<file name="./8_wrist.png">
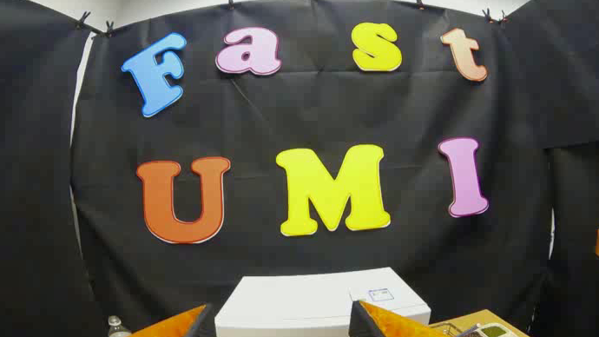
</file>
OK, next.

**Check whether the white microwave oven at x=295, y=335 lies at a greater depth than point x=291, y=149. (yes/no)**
No

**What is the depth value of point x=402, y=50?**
89.3 cm

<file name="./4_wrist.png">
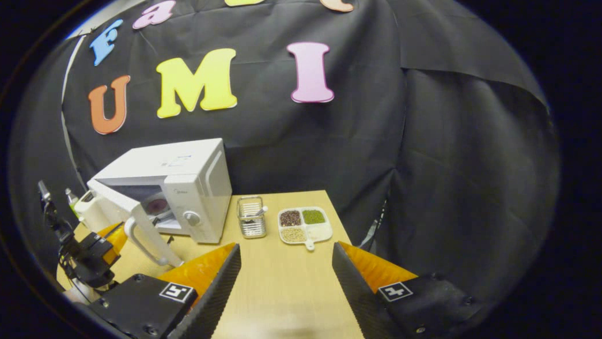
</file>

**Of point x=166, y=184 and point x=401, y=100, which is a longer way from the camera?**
Point x=401, y=100

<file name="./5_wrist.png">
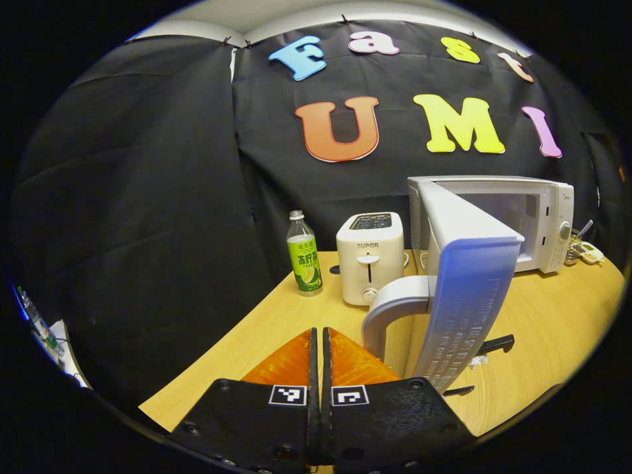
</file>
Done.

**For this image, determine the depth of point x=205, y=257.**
63.4 cm

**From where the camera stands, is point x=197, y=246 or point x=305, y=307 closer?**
Point x=305, y=307

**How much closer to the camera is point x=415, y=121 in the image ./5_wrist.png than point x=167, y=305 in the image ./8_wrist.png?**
11.0 cm

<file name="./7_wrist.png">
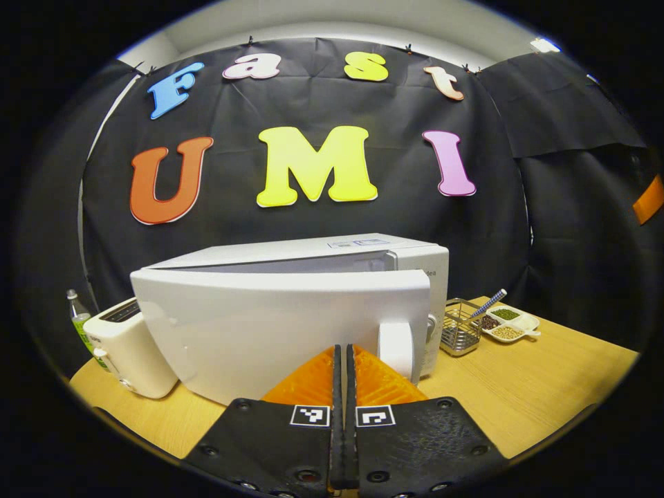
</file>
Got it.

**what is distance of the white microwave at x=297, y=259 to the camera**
23.0 cm

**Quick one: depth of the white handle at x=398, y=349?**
11.9 cm

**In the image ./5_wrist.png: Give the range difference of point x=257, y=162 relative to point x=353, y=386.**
62.9 cm

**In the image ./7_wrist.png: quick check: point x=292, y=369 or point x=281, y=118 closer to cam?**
Point x=292, y=369

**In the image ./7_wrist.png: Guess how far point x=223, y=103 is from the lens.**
51.0 cm

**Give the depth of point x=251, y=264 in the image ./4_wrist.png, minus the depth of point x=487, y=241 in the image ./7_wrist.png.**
-26.5 cm

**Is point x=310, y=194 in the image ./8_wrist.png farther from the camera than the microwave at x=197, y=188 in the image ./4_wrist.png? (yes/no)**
Yes

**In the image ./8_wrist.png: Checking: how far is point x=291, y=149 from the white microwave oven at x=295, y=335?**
57.7 cm

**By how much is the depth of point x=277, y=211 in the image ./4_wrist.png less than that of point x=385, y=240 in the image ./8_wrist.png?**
15.9 cm

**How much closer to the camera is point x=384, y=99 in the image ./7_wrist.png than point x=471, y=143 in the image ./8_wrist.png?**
19.9 cm

